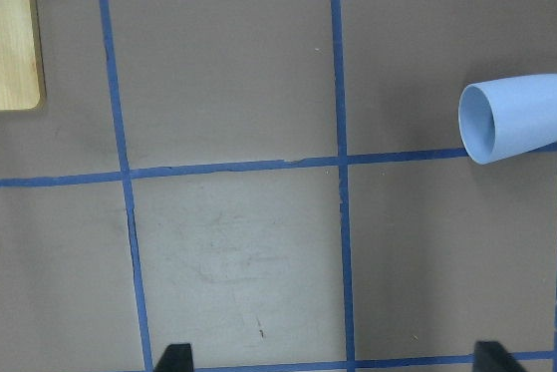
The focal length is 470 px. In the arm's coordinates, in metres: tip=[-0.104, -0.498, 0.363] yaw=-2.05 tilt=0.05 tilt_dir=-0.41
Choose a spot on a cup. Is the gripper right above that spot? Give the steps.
Cup: at (515, 115)
Spot straight below the gripper: (318, 221)
Gap right in the picture ≈ 0.178 m
Gap up in the picture ≈ 0.105 m
Picture right, in the arm's axes = (cos(yaw), sin(yaw)) = (cos(-2.05), sin(-2.05)) = (-0.461, -0.887)
Picture up, in the arm's axes = (-sin(yaw), cos(yaw)) = (0.887, -0.461)
Move = gap right × picture right + gap up × picture up = 0.178 × (-0.461, -0.887) + 0.105 × (0.887, -0.461) = (0.011, -0.206) m
Target = tip + move = (-0.104, -0.498) + (0.011, -0.206) = (-0.093, -0.704) m
Distance to move = √(0.011² + (-0.206)²) = 0.206 m
Lined up (within 0.02 m)? 0.206 ≥ 0.02, so no
